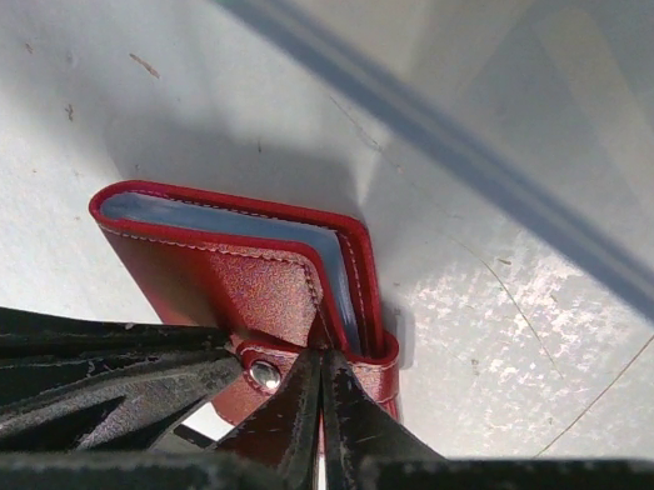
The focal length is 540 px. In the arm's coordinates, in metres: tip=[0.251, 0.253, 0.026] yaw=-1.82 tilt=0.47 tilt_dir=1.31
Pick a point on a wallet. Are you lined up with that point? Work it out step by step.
Wallet: at (246, 266)
Where the gripper would land: (345, 320)
Error right in the image: about -0.020 m
Error up in the image: about 0.028 m
Image right, in the arm's axes = (cos(yaw), sin(yaw)) = (cos(-1.82), sin(-1.82)) = (-0.247, -0.969)
Image up, in the arm's axes = (-sin(yaw), cos(yaw)) = (0.969, -0.247)
Move = error right * image right + error up * image up = -0.020 * (-0.247, -0.969) + 0.028 * (0.969, -0.247) = (0.032, 0.012) m
Target = tip + move = (0.251, 0.253) + (0.032, 0.012) = (0.283, 0.265) m
Length of the move = sqrt(0.032^2 + 0.012^2) = 0.034 m
Lined up (within 0.02 m)? 0.034 >= 0.02, so no
